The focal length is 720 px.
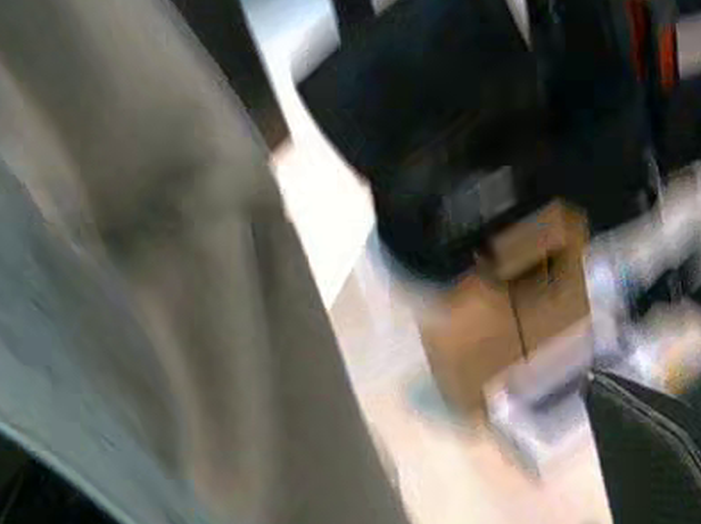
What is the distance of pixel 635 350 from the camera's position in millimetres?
960

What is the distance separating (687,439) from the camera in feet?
0.28

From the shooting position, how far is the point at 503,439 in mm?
984

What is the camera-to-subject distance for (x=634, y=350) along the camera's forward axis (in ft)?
3.15

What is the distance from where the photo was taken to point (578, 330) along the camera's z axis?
1.00 metres

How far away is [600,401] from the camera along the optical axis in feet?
0.35
